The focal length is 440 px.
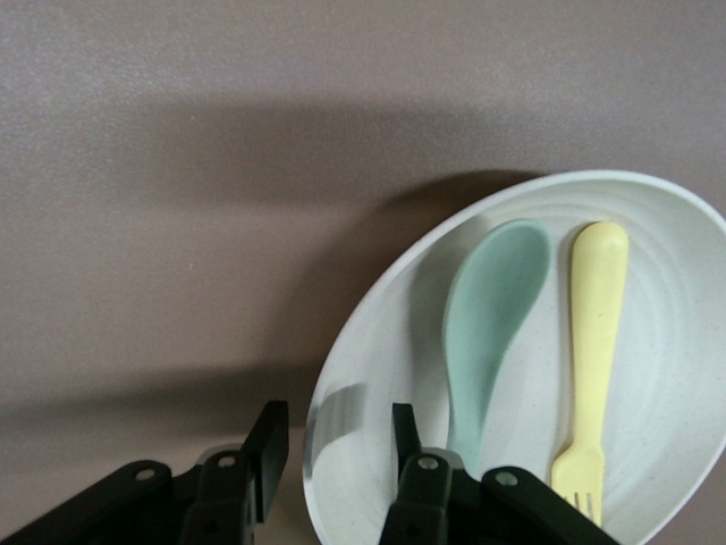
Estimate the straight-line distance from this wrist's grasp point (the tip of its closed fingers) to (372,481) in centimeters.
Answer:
3.2

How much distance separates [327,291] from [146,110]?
0.080 meters

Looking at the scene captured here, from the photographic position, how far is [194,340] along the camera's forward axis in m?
0.151

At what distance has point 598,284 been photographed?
0.574 feet

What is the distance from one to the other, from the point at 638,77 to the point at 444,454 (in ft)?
0.510

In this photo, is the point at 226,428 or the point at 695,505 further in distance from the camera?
the point at 695,505

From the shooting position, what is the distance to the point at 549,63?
0.155 m

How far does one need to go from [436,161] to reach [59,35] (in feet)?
0.379

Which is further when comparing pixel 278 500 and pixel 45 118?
pixel 278 500

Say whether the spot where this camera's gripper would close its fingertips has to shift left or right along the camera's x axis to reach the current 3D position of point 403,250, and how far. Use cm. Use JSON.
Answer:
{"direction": "right", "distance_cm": 2.4}

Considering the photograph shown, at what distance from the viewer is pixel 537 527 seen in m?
0.094

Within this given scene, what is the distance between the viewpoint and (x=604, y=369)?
19.0 centimetres

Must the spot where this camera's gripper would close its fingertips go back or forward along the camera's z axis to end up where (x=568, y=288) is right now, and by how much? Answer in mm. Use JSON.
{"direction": "forward", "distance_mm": 21}

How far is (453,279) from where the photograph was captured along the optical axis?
16.7cm

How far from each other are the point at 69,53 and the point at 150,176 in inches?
1.44

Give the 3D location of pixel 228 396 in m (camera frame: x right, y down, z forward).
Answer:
(-0.051, 0.044, 0.161)

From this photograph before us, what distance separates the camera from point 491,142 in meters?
0.158

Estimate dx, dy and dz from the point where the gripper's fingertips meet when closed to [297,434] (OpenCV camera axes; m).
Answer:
(-0.017, 0.000, 0.010)

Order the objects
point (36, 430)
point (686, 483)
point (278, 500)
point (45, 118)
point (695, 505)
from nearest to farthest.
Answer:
1. point (45, 118)
2. point (36, 430)
3. point (278, 500)
4. point (686, 483)
5. point (695, 505)

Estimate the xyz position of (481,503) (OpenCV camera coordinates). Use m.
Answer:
(0.029, 0.056, 0.109)

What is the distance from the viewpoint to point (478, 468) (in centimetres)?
20.1

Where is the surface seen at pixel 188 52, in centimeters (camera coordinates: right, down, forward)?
(-5.1, -6.5, 12.6)

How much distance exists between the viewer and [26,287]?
0.133 metres

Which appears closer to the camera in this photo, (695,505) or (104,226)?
(104,226)

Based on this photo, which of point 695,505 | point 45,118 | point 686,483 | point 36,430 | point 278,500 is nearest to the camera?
point 45,118

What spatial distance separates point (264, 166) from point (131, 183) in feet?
0.132

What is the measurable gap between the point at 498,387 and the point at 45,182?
17.9cm
